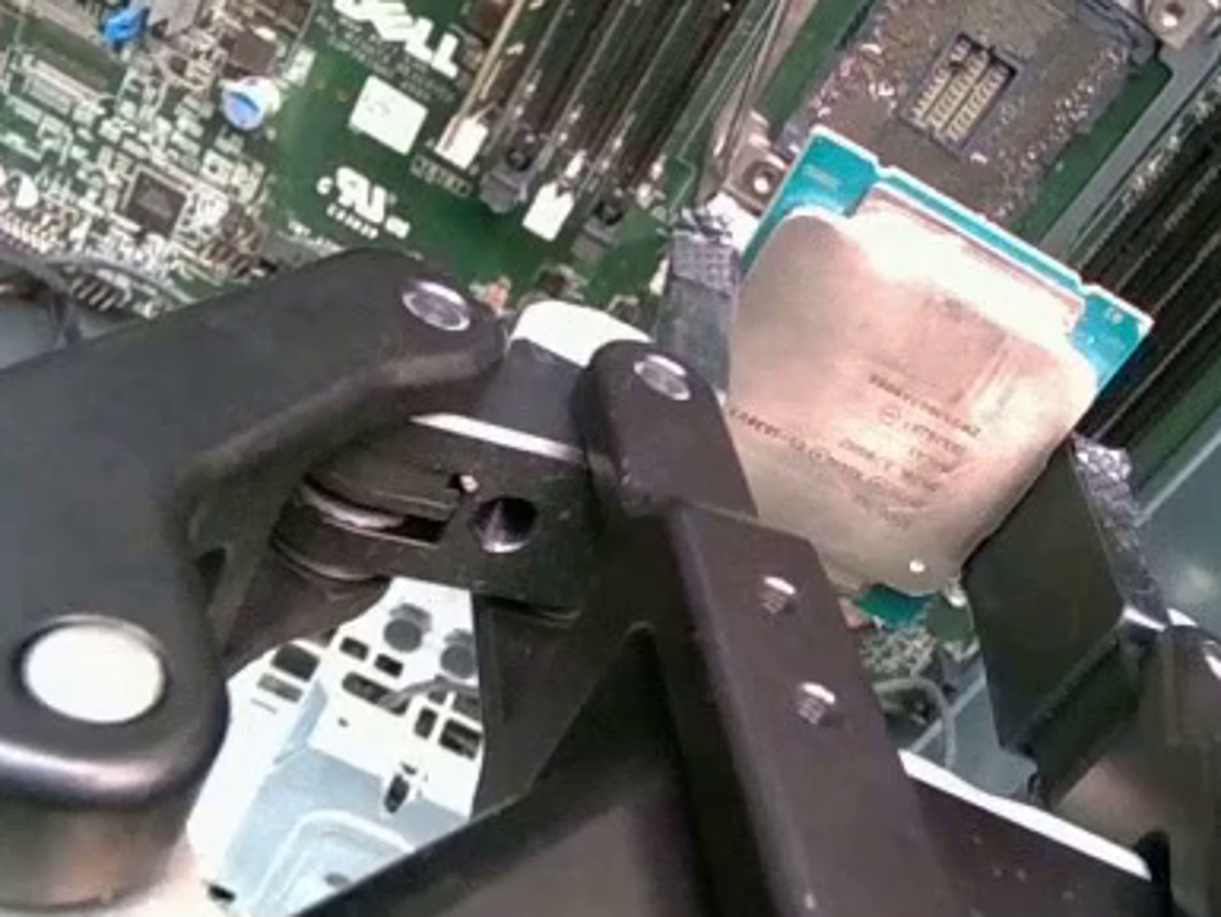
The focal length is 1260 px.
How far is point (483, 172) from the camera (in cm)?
25.9
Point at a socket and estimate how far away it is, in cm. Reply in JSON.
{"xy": [991, 39], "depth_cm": 24.2}
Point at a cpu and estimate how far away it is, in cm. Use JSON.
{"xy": [927, 360], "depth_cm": 14.0}
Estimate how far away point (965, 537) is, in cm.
15.4
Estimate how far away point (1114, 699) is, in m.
0.121
